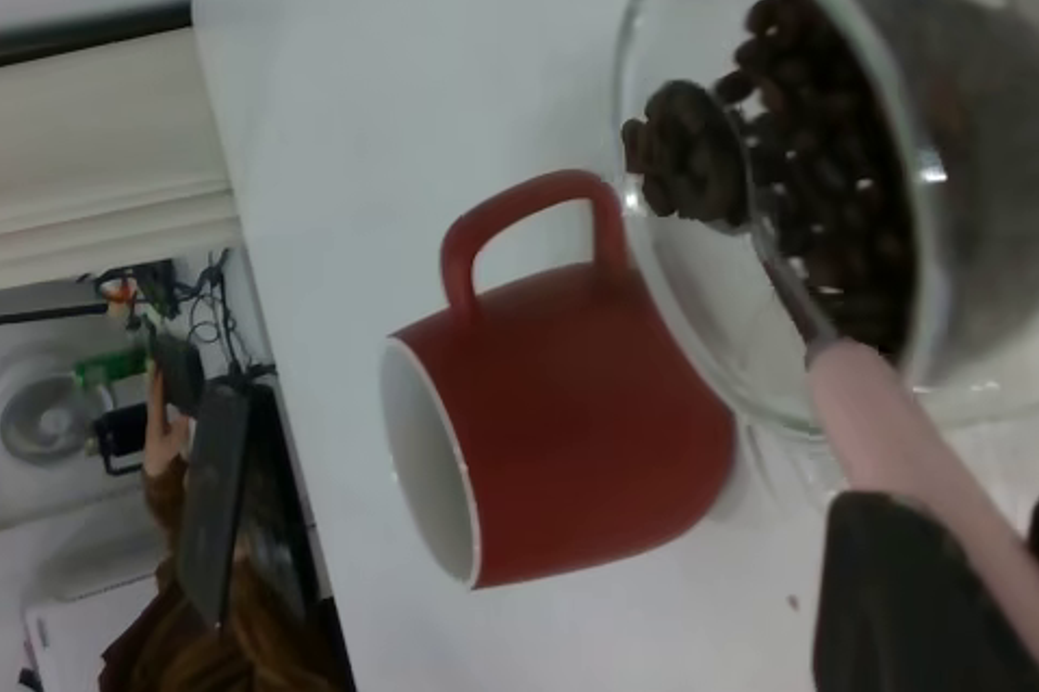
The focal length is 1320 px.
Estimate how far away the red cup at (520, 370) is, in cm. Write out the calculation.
True size ≈ 10.7 cm
Edge pixels: (447, 232), (618, 556)
Size in the image = √((618 − 447)² + (556 − 232)²) = 366 px
Depth = focal length × true size / size in the image = 1320 × 10.7 / 366 = 38.6 cm
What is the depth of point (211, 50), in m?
0.943
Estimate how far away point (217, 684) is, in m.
1.894
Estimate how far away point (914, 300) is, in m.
0.212
